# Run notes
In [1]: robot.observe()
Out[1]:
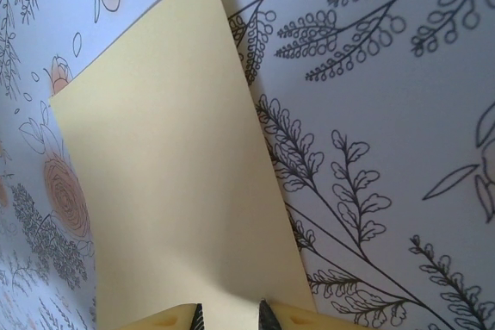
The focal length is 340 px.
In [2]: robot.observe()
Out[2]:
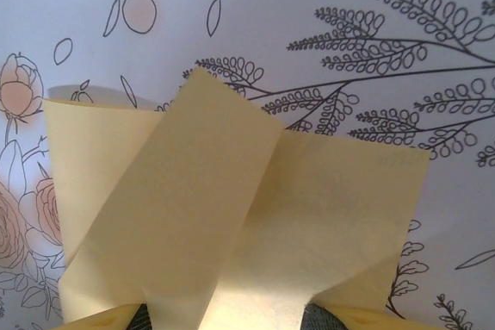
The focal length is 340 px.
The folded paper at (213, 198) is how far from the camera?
8.4 centimeters
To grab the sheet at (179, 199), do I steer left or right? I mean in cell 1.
Left
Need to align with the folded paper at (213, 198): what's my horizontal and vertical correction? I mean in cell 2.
Left by 0.6 centimeters, up by 3.4 centimeters
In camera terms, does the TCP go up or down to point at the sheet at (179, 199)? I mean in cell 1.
Up
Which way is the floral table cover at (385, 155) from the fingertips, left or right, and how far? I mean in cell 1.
Right by 2.6 centimeters
